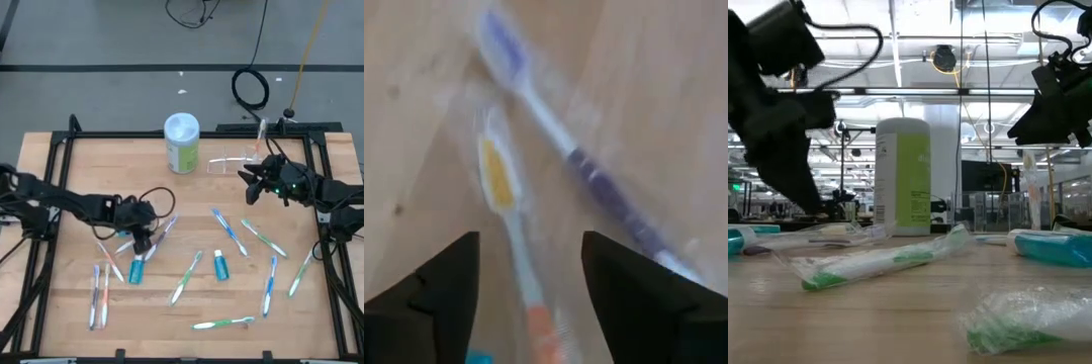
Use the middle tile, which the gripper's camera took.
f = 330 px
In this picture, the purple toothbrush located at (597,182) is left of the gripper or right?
Right.

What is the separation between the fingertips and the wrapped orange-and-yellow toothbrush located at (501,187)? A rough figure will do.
That's about 3 centimetres.

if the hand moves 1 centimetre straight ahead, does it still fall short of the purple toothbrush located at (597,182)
Yes.

